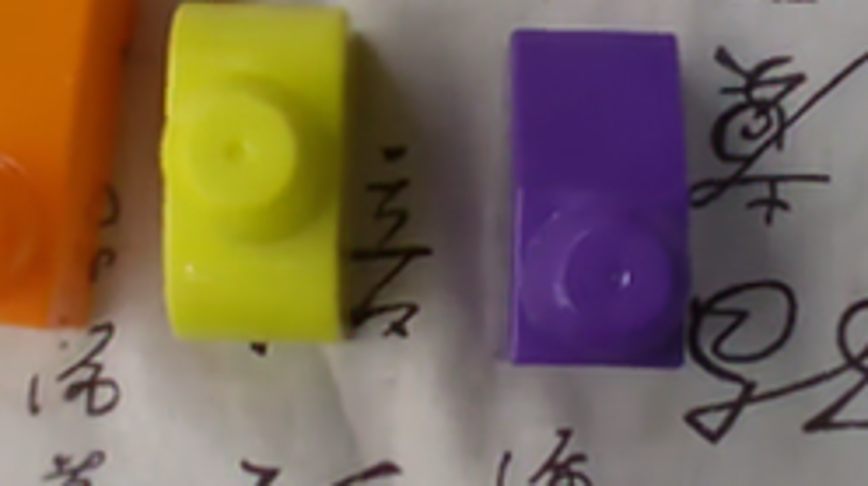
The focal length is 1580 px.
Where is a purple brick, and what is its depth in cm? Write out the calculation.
Pixel: (600, 183)
Endpoints: (516, 199), (687, 199)
Size in pixels = 687 - 516 = 171 px
Actual size ≈ 3.0 cm
Distance from the camera = focal length * actual size / size in pixels = 1580 * 3.0 / 171 = 27.7 cm
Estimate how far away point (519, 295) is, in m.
0.267
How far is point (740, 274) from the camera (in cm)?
30.9
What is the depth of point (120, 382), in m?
0.306
